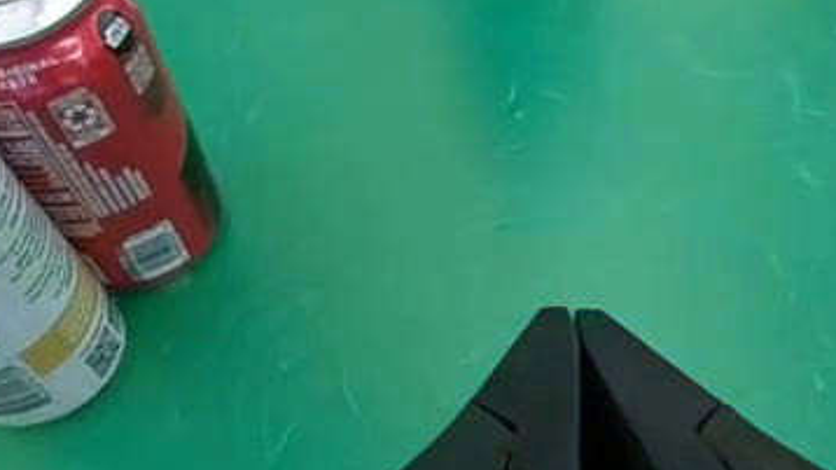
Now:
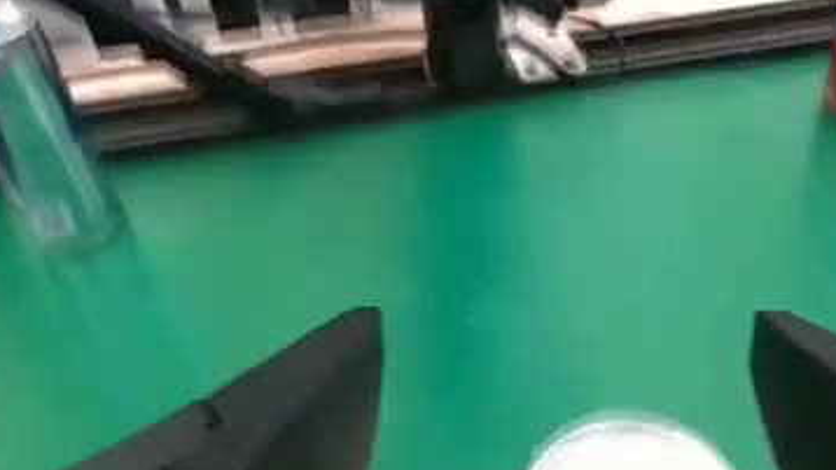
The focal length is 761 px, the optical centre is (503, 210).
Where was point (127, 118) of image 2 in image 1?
out of view
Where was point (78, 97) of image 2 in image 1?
out of view
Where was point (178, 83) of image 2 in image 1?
out of view
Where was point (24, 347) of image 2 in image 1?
out of view
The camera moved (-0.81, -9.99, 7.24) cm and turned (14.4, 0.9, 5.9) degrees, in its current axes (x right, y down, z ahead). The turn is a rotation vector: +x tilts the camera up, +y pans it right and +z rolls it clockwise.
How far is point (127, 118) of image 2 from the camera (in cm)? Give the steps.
Same point in image 1: out of view, so can't triangulate
Estimated depth: about 53.6 cm
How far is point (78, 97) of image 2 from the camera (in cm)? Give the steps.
Same point in image 1: out of view, so can't triangulate
Estimated depth: about 54.5 cm
